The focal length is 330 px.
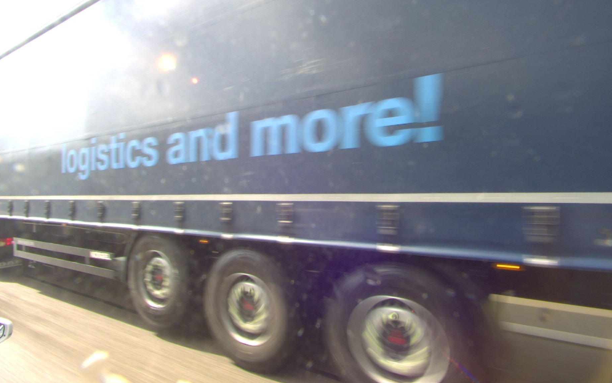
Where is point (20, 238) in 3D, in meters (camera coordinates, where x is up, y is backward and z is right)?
(-0.85, -6.03, -5.31)

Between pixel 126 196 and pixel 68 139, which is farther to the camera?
pixel 68 139

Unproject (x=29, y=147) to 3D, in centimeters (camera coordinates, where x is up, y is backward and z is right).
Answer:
(66, -507, -431)

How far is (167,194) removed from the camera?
3292mm

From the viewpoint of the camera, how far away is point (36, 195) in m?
4.99

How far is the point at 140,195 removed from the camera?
352 cm

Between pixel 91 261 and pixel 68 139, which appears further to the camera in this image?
pixel 91 261

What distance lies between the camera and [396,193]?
1.99 meters

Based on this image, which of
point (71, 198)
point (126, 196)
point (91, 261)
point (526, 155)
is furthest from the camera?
point (91, 261)

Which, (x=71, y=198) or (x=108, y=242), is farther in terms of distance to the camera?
(x=108, y=242)

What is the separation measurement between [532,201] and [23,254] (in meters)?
7.18

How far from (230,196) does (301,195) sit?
0.72 meters

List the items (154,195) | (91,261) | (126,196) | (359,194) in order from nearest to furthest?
1. (359,194)
2. (154,195)
3. (126,196)
4. (91,261)

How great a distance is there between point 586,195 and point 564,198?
9 cm

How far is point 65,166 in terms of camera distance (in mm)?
4491

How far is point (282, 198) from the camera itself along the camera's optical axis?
8.03ft

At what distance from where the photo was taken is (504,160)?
1771mm

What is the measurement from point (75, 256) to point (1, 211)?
2.38 m

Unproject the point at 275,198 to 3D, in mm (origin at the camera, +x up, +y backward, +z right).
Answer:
(-49, -2466, -228)

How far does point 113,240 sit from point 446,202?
4503mm

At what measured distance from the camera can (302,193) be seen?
7.89 ft

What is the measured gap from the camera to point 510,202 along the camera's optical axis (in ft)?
5.57

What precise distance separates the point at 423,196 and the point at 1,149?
7037 mm
